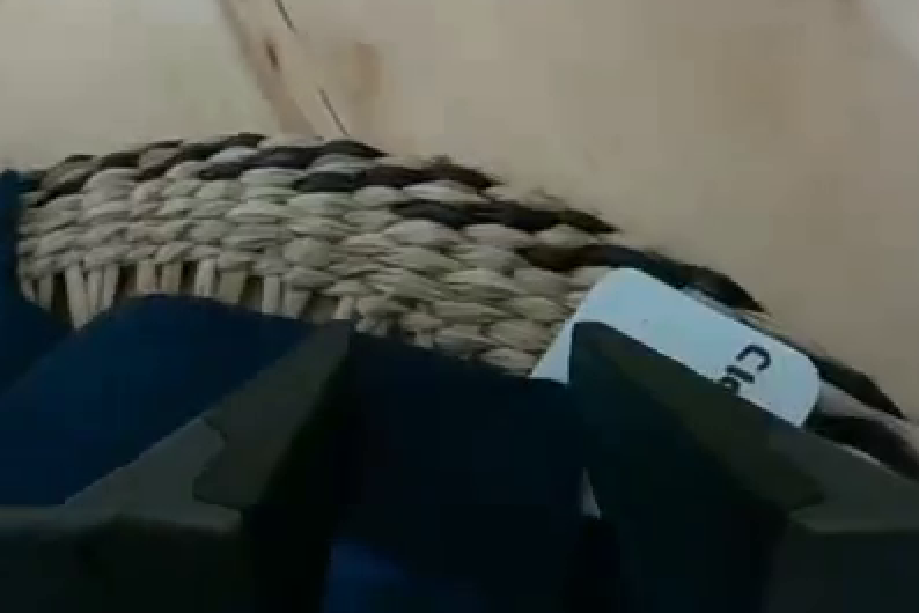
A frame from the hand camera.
Where's the white tag seen at (x=693, y=334) relative to the claw, left or right?
Right.

